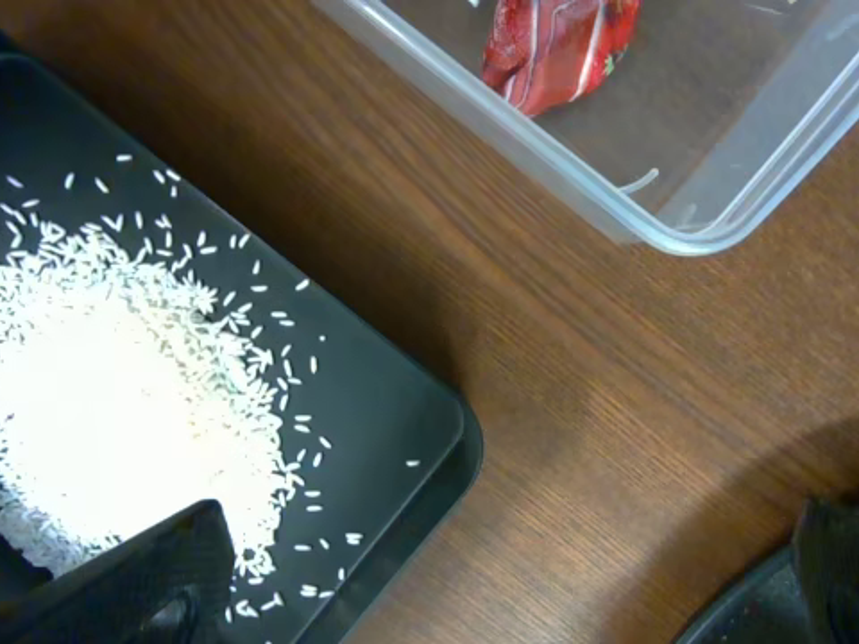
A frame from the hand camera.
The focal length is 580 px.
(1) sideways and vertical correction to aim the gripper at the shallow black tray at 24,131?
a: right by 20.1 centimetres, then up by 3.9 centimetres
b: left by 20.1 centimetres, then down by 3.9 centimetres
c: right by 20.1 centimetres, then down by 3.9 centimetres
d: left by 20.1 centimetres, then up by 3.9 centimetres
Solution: d
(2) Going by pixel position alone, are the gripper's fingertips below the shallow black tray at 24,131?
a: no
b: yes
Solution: b
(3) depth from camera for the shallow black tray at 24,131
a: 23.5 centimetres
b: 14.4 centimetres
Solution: a
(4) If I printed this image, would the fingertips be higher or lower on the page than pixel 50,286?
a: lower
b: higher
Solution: a
